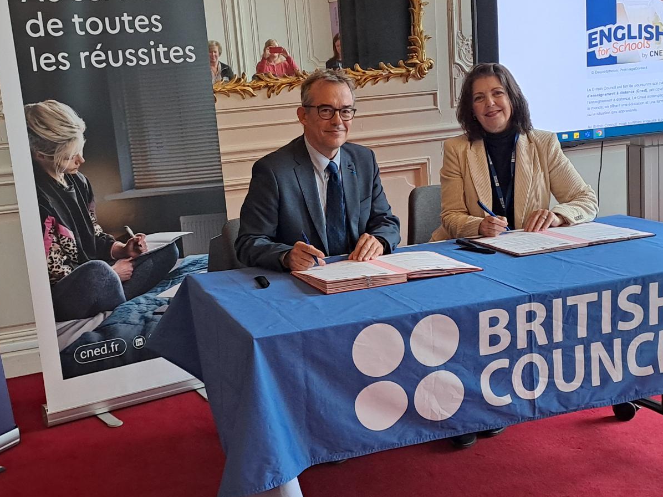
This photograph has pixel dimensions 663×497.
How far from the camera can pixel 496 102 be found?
2797 mm

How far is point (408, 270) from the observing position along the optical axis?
2.07m

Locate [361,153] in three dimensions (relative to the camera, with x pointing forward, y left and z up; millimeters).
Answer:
(2634, -100, 311)

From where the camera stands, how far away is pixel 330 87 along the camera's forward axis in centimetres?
238

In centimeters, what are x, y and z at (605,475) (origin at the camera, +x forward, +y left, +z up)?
(241, -82, -68)

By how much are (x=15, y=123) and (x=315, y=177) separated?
3.92 ft

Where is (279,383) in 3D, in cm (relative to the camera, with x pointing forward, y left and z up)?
(173, 11, -29)

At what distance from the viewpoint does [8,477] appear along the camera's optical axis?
9.04 ft

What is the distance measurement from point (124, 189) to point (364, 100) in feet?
4.55

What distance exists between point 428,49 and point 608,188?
1.35 meters

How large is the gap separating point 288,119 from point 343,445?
7.60 ft

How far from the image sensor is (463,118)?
2.93 meters

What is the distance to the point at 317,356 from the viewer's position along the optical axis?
175 cm

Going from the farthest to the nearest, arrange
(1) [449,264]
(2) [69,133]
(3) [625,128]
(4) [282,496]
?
1. (3) [625,128]
2. (2) [69,133]
3. (1) [449,264]
4. (4) [282,496]

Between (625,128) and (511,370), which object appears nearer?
(511,370)

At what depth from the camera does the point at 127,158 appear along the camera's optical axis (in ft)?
10.2

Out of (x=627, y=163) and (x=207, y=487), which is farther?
(x=627, y=163)

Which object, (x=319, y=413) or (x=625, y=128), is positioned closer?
(x=319, y=413)

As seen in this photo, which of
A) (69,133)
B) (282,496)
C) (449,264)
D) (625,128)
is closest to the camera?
(282,496)

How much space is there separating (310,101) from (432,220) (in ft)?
3.07

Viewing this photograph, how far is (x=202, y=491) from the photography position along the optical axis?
254cm

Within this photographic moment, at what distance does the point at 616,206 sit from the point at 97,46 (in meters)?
2.98

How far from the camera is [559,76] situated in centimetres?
351
